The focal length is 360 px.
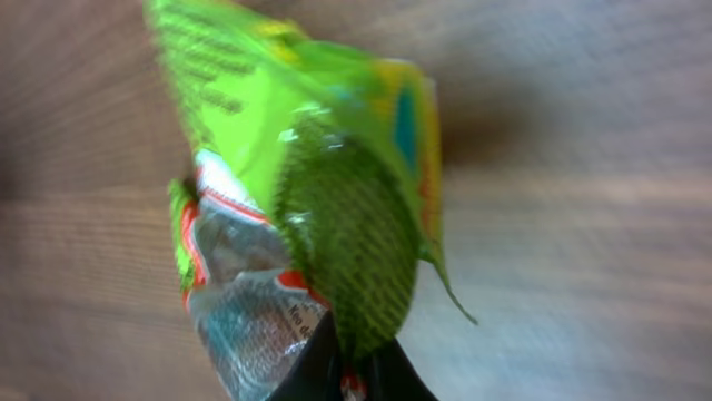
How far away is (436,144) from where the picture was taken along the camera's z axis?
0.134 meters

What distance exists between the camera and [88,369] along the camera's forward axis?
256 mm

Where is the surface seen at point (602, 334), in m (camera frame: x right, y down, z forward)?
(0.092, 0.050, 0.132)

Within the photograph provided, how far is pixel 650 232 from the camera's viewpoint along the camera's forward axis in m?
0.119

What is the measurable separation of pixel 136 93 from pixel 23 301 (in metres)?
0.204

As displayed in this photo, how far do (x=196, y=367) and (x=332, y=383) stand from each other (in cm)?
18.7

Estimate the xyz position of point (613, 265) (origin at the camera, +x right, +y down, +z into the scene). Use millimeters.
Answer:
(91, 23, 125)

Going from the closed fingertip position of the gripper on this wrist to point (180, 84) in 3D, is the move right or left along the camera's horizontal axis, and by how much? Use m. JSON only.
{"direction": "left", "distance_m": 0.075}

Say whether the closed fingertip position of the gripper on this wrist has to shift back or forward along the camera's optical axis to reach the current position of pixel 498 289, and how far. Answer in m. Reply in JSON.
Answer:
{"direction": "forward", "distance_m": 0.046}

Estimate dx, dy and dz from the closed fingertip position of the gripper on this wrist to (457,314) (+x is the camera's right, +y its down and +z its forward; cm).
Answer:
(4.4, 1.3, 5.4)

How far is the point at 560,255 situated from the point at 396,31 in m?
0.101

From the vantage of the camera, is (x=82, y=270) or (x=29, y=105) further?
(x=82, y=270)

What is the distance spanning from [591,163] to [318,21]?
0.364 feet

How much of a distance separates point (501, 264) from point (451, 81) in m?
0.071

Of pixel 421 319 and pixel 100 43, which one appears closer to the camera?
pixel 421 319

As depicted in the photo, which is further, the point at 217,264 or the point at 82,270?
the point at 82,270

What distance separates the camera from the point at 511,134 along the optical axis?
0.413 ft

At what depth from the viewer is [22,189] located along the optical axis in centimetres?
23.2

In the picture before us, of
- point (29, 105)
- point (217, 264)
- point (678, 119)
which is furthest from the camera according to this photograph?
point (29, 105)

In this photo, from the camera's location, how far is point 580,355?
136mm

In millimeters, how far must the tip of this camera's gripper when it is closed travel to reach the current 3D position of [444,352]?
79

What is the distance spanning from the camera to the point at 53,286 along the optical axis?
0.245 meters

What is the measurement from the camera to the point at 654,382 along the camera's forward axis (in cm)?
12.9

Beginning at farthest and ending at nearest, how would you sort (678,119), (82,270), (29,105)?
(82,270) → (29,105) → (678,119)

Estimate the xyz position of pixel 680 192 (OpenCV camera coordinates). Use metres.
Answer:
(0.104, -0.002, 0.113)

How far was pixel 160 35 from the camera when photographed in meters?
0.163
